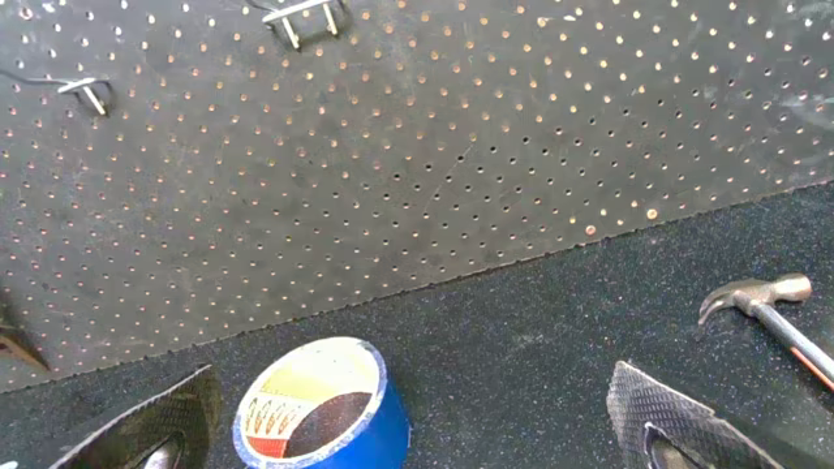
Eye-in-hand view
To place a cup beside the hammer at (751,295) on the side away from the blue tape roll at (372,444), should it go left or right of the hammer at (751,295) in the image? -> right
Shifting the hammer at (751,295) which way, right or left in the camera view, would widen the horizontal gap between it and the blue tape roll at (372,444)? -> right
If objects were handed over in order from the top of the image to the bottom, which of the hammer at (751,295) or the blue tape roll at (372,444) would be handed over last? -> the blue tape roll
